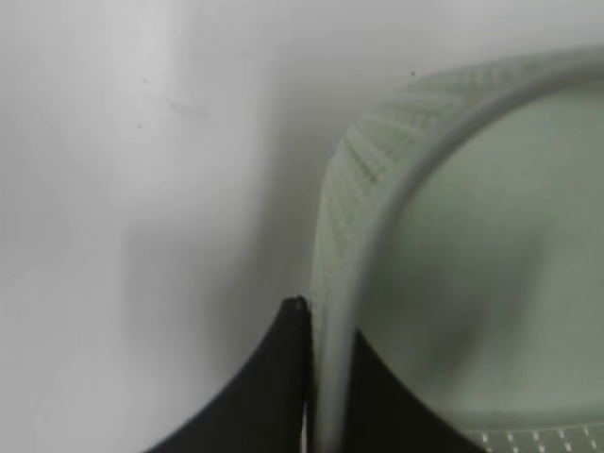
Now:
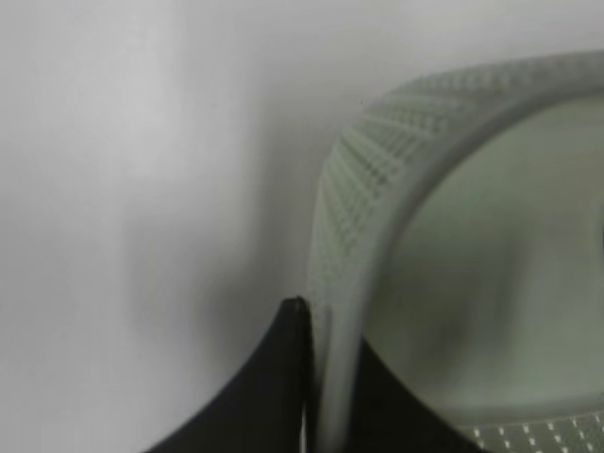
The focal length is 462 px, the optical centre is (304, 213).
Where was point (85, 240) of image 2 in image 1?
[93, 182]
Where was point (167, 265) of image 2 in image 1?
[182, 223]
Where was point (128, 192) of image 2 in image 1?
[148, 132]
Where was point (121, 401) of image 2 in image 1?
[114, 367]
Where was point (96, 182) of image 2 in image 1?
[113, 116]
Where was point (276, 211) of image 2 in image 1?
[312, 177]
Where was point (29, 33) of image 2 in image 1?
out of view
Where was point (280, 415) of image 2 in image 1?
on the gripper
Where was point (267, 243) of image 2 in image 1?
[297, 211]
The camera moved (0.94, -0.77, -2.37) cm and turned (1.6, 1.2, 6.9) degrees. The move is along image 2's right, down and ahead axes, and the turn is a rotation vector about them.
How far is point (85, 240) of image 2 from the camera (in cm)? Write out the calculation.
In image 1: (93, 182)
Lens distortion: small
Corrected for the turn = (93, 182) rotated by (-1.6, -1.2, -6.9) degrees = (80, 221)
Parallax in y = 221 - 240 = -19 px
Pixels from centre = 221 - 213 = 8 px
Depth = (focal length × move down - pixels from centre × move ahead) / parallax = (462 × (-0.77) - 8 × (-2.37)) / (-19) = (-355.74 - (-18.96)) / (-19) = -336.78 / (-19) = 17.7 cm
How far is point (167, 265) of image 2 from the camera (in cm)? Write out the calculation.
In image 1: (182, 223)
Lens distortion: small
Corrected for the turn = (182, 223) rotated by (-1.6, -1.2, -6.9) degrees = (174, 251)
Parallax in y = 251 - 265 = -14 px
Pixels from centre = 251 - 213 = 38 px
Depth = (focal length × move down - pixels from centre × move ahead) / parallax = (462 × (-0.77) - 38 × (-2.37)) / (-14) = (-355.74 - (-90.06)) / (-14) = -265.68 / (-14) = 19.0 cm
